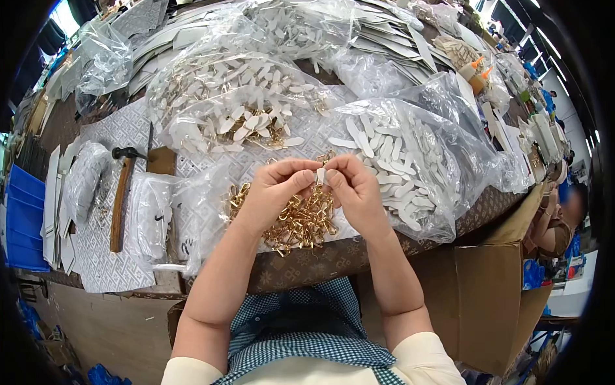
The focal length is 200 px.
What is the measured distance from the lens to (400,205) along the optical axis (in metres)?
0.373

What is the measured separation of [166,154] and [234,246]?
271 millimetres

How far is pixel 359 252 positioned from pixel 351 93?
0.369 metres

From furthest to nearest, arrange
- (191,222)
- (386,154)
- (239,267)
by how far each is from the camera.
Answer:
1. (386,154)
2. (191,222)
3. (239,267)

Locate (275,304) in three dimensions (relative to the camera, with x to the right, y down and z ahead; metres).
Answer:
(-0.076, 0.275, 0.431)

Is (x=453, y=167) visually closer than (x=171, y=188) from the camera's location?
No

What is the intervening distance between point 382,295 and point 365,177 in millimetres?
210

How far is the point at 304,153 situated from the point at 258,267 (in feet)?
0.757

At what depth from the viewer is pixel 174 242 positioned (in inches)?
12.03

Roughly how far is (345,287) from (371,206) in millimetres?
315

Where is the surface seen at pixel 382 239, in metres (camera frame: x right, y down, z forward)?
(0.107, 0.067, 0.266)

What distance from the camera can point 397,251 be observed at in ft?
0.883

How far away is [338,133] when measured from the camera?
409mm

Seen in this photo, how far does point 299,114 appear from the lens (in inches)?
16.18

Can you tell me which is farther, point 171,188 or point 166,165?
point 166,165

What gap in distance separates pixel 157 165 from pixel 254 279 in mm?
306

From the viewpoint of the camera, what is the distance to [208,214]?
334mm

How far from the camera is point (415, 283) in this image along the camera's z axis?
0.272 meters

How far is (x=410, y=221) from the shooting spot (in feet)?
1.208

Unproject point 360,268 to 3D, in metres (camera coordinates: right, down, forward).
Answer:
(0.100, 0.143, 0.348)

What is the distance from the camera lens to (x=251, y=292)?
31.2 cm

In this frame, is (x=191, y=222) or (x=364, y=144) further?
(x=364, y=144)

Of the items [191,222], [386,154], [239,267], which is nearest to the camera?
[239,267]
